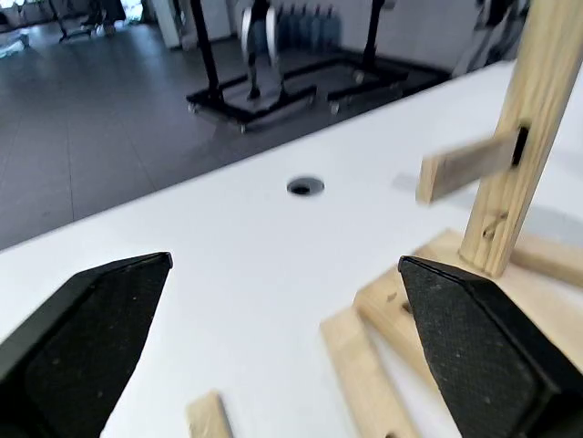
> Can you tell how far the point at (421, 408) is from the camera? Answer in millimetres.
around 180 millimetres
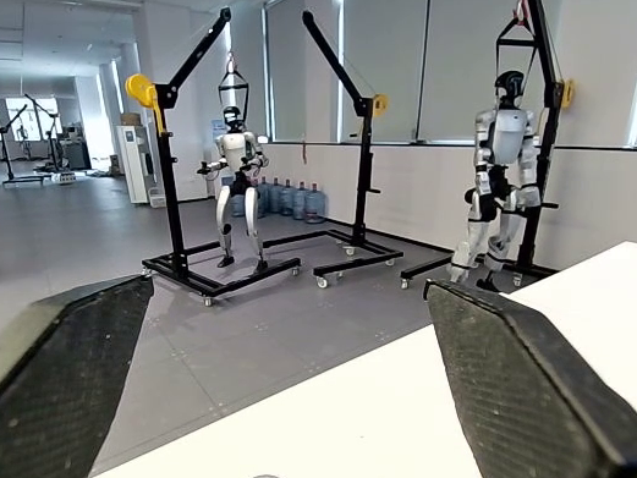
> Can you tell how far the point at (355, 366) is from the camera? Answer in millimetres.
around 582 millimetres
